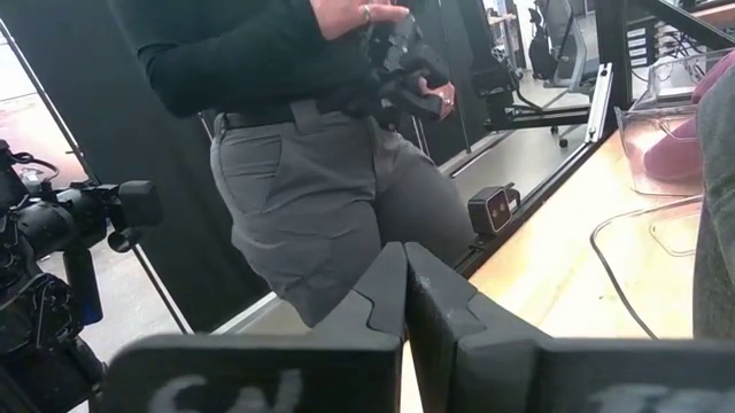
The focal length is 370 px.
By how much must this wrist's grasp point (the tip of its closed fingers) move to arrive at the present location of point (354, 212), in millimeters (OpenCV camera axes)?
(-32, -12, 472)

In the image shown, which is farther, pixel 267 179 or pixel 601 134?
pixel 601 134

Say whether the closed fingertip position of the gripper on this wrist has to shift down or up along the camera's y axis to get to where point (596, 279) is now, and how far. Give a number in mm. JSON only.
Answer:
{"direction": "down", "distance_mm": 49}

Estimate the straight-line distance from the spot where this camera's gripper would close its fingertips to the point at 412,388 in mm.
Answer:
243

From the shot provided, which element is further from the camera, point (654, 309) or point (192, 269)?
point (192, 269)

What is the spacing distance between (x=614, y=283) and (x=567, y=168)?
0.311 meters

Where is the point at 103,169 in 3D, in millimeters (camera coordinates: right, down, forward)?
(-1239, -184, 1736)

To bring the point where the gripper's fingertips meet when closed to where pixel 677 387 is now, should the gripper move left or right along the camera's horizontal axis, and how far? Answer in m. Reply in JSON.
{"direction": "right", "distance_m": 0.019}

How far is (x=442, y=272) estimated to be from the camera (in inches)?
3.33

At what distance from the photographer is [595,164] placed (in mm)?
583

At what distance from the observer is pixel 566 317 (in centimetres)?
32.1

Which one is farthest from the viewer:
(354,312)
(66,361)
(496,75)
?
(496,75)

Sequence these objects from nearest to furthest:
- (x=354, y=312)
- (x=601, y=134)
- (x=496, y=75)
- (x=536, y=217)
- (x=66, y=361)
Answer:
(x=354, y=312) → (x=66, y=361) → (x=536, y=217) → (x=601, y=134) → (x=496, y=75)

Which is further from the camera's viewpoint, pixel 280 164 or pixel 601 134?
pixel 601 134

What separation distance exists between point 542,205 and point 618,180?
0.110m

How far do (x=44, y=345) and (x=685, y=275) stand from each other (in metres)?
0.607

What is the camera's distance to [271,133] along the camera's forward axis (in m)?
0.525

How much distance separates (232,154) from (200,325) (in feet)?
6.230

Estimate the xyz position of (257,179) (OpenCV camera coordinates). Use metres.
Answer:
(-0.157, -0.041, 0.534)

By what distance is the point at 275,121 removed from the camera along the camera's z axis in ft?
1.719

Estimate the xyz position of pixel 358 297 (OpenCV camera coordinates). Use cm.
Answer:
(-0.2, 1.7, 7.2)

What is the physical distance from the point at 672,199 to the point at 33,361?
28.15 inches

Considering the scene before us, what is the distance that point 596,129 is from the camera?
26.68 inches

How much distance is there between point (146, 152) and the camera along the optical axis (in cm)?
185.5

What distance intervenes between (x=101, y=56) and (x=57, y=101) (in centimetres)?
27.9

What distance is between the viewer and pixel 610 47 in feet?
2.216

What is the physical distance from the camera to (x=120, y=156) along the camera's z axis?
1775 millimetres
